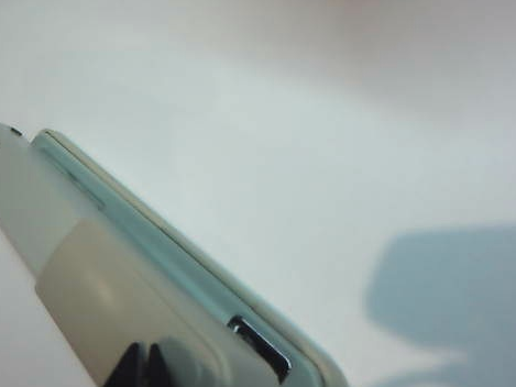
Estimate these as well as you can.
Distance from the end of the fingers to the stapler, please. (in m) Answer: 0.020 meters
